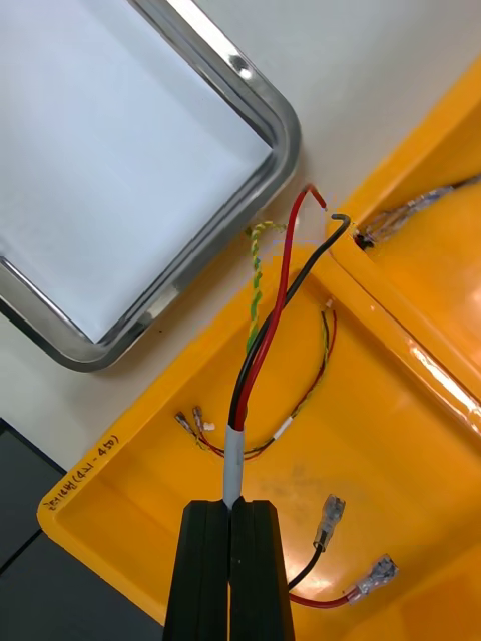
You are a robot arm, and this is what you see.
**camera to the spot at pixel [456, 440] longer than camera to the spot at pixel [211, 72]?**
yes

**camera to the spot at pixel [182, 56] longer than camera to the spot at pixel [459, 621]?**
no

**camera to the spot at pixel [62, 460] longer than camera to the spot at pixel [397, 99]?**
yes

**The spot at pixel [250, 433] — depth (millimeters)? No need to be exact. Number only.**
347

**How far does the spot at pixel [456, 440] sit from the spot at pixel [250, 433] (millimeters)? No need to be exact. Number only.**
176

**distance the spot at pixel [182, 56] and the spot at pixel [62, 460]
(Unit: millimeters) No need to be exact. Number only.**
361

